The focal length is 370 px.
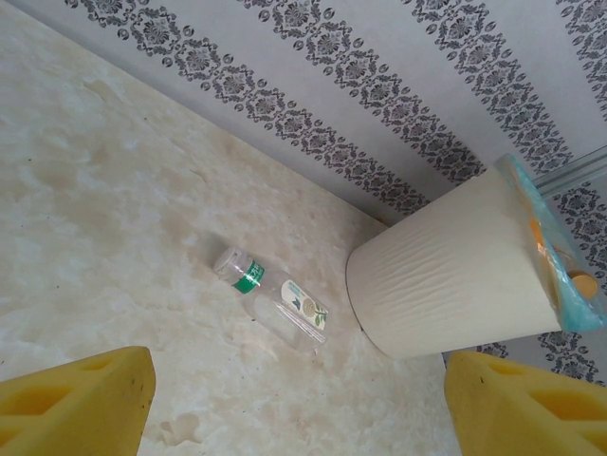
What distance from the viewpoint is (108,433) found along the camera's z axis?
7.3 cm

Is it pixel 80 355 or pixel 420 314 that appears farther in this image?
pixel 420 314

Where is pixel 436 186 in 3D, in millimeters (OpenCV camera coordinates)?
(299, -95, 797)

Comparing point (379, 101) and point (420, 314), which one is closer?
point (420, 314)

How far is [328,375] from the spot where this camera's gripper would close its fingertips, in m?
0.456

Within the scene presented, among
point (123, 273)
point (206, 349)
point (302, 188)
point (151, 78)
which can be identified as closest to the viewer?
point (123, 273)

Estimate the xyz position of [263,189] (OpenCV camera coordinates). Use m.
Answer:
(-0.054, -0.066, 0.597)

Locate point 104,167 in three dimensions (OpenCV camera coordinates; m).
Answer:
(-0.214, -0.070, 0.412)

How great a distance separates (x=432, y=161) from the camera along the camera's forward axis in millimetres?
728

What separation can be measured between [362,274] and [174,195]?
319mm

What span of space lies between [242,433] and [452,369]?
35.9cm

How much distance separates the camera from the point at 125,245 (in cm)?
39.0

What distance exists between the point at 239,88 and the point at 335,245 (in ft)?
1.009

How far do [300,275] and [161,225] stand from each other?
0.735 ft

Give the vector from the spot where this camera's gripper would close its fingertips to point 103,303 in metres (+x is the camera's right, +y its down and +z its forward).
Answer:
(-0.182, 0.034, 0.255)

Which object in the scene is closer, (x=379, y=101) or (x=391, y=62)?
(x=391, y=62)

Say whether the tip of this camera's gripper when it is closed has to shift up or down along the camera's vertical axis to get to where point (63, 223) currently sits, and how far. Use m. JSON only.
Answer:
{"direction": "up", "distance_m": 0.041}

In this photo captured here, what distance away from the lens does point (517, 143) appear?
2.299 feet

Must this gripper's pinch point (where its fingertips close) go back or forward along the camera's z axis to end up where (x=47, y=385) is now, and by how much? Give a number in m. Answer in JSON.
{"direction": "back", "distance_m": 0.023}

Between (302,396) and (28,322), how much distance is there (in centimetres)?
31.0

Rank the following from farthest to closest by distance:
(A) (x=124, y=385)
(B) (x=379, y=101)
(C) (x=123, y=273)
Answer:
(B) (x=379, y=101) → (C) (x=123, y=273) → (A) (x=124, y=385)

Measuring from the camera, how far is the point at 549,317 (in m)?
0.458

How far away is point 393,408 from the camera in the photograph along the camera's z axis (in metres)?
0.585

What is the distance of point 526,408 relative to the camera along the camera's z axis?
0.064m

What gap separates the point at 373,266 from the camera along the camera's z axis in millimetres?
598

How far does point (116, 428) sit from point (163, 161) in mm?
441

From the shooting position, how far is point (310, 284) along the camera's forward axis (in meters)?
0.576
